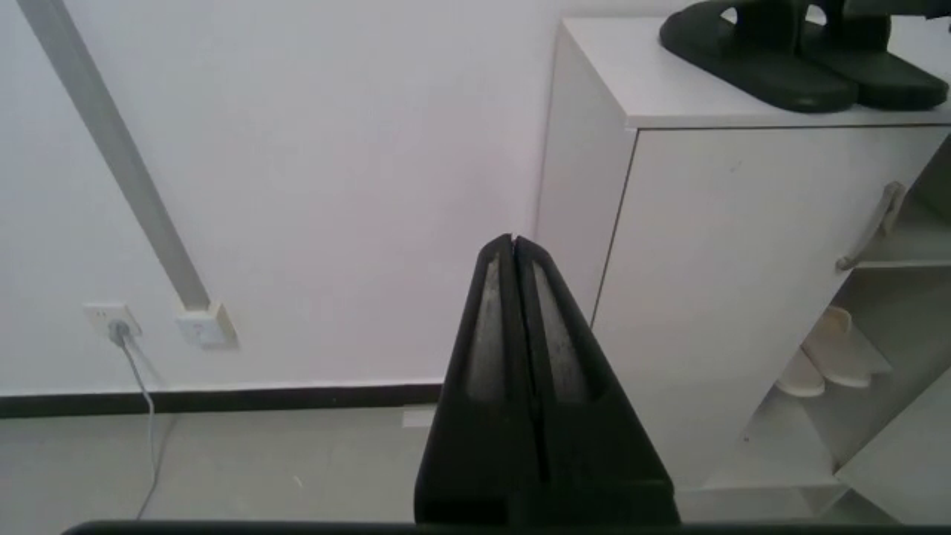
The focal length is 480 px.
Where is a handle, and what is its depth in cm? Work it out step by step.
Position in the image: (893, 195)
Edge pixels: (847, 270), (903, 185)
Size in pixels = sqrt((903 - 847)**2 + (270 - 185)**2) = 102 px
True size ~ 9.3 cm
Distance = focal length * true size / size in pixels = 480 * 9.3 / 102 = 43.8 cm
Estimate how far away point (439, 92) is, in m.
0.671
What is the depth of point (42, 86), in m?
0.629
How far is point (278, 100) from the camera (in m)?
0.661
